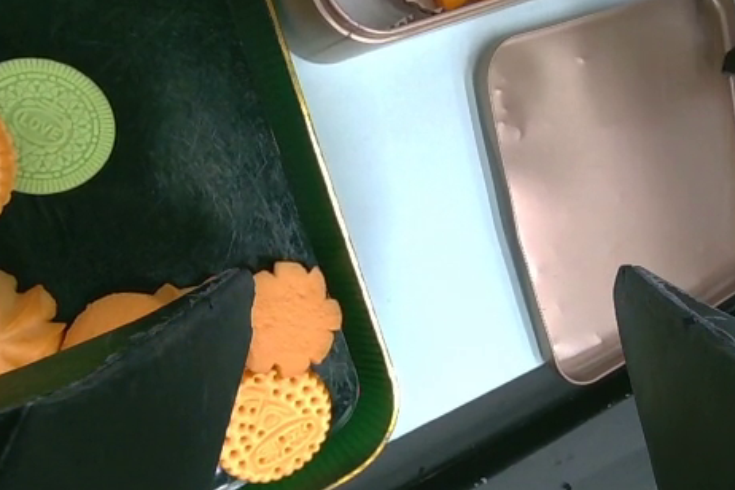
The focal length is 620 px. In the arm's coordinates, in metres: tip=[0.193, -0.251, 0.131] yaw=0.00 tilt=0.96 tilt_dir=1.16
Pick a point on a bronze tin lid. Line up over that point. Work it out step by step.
Bronze tin lid: pixel (626, 171)
Going straight down, the gripper lands at: (290, 243)
Gap right in the picture ≈ 0.191 m
Gap up in the picture ≈ 0.031 m
Picture right, in the arm's axes = (cos(yaw), sin(yaw)) = (cos(0.00), sin(0.00)) = (1.000, 0.000)
Picture up, in the arm's axes = (-sin(yaw), cos(yaw)) = (0.000, 1.000)
Move = gap right × picture right + gap up × picture up = 0.191 × (1.000, 0.000) + 0.031 × (0.000, 1.000) = (0.191, 0.031) m
Target = tip + move = (0.193, -0.251) + (0.191, 0.031) = (0.384, -0.220) m
Distance to move = √(0.191² + 0.031²) = 0.193 m
Lined up to begin with (within 0.02 m)? 0.193 ≥ 0.02, so no
